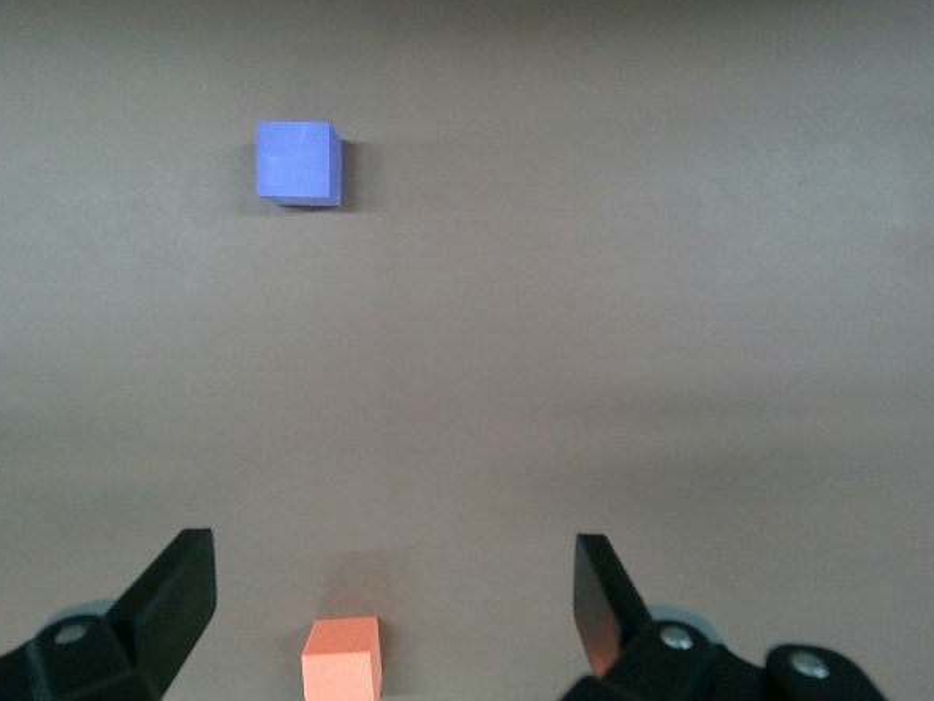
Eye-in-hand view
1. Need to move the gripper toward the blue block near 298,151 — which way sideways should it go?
left
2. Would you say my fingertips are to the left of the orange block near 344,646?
no
